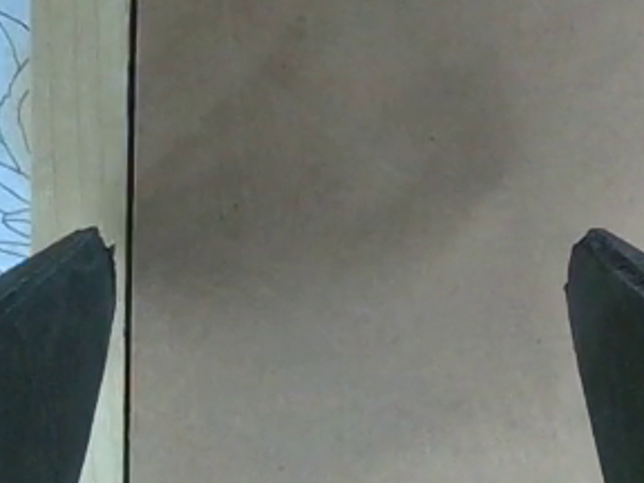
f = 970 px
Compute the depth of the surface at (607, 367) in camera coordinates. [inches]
5.1in
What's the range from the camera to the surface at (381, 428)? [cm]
18.1cm
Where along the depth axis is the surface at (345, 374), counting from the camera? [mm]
175mm
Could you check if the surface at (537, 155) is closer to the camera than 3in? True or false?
false
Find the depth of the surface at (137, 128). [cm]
15.3cm
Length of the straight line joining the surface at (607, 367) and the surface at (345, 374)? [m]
0.058m
